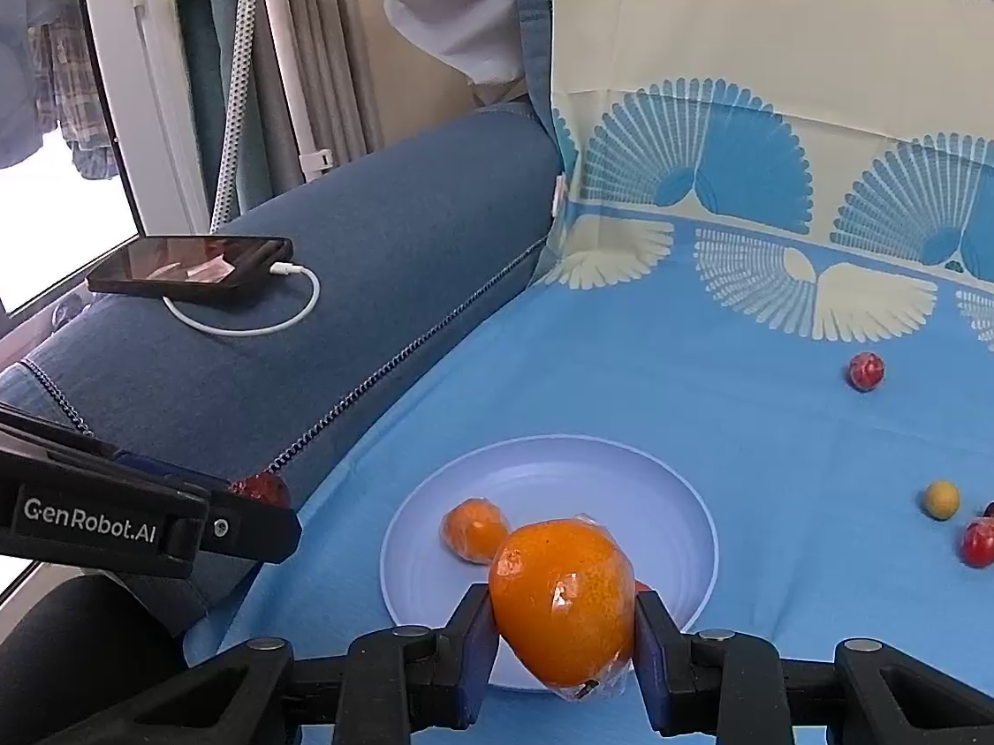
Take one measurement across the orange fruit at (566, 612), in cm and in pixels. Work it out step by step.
Actual size: about 3.4 cm
Opposite edges: (549, 522), (581, 685)
Size in pixels = sqrt((581 - 549)^2 + (685 - 522)^2) = 166 px
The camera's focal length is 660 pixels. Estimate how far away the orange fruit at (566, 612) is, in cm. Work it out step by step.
Depth = focal length * actual size / size in pixels = 660 * 3.4 / 166 = 13.5 cm
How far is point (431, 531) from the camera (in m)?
0.408
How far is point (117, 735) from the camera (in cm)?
5.8
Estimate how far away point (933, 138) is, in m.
0.545
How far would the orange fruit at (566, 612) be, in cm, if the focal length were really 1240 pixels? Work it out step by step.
Depth = focal length * actual size / size in pixels = 1240 * 3.4 / 166 = 25.4 cm
